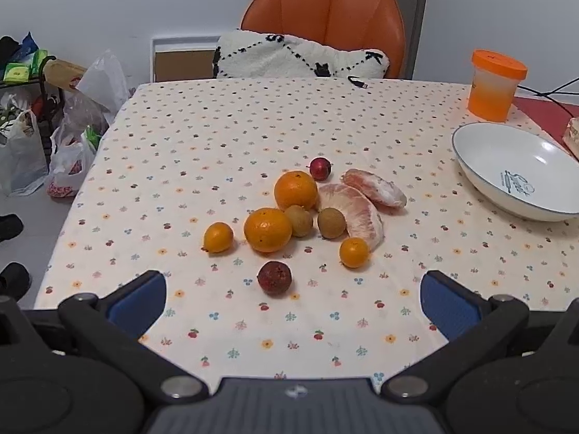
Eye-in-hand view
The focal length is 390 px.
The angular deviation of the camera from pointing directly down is 50 deg.
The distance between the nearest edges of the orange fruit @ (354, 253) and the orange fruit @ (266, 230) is 4 cm.
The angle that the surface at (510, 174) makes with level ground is 2 deg.
